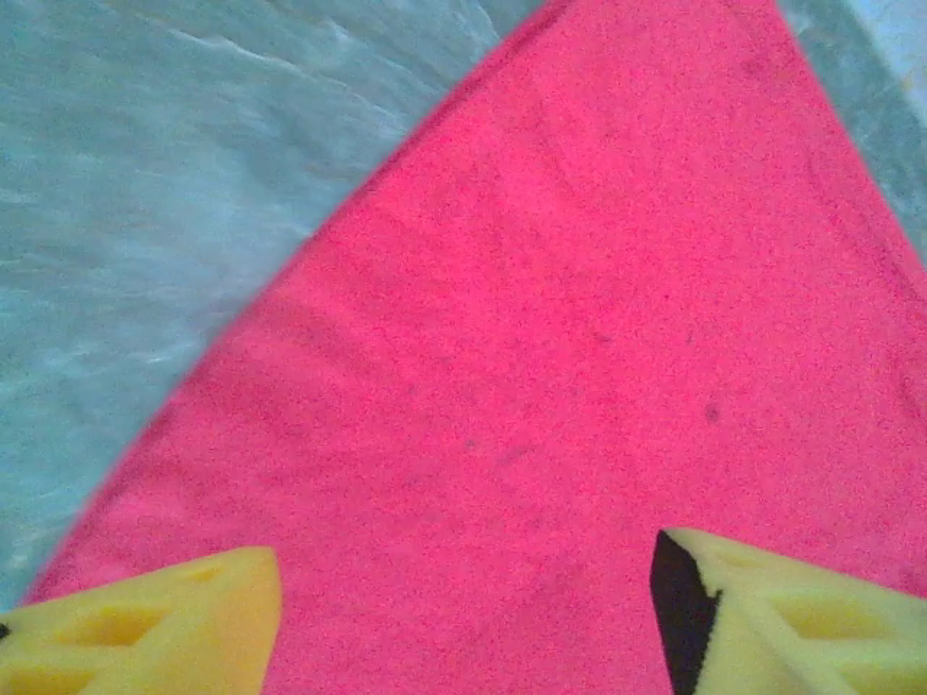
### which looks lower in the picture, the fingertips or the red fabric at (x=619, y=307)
The fingertips.

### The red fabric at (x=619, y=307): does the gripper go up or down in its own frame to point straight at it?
Down.

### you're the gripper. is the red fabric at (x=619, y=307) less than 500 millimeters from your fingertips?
Yep.

